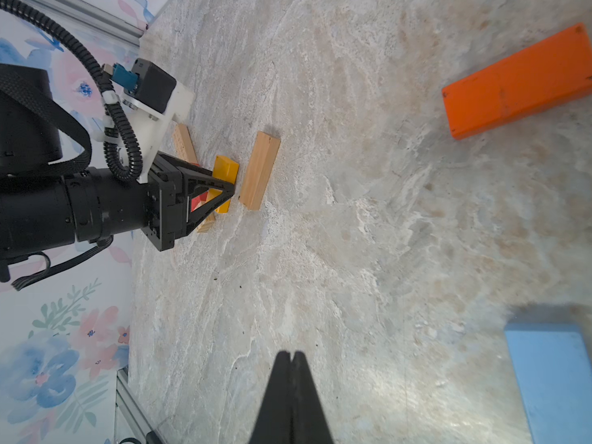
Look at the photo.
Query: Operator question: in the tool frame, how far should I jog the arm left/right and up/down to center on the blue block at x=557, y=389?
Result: 12.6 centimeters right and 4.1 centimeters down
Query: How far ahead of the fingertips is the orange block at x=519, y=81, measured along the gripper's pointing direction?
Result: approximately 9.5 centimeters
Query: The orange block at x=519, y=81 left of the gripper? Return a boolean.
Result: false
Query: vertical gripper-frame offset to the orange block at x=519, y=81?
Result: 8.2 centimeters up
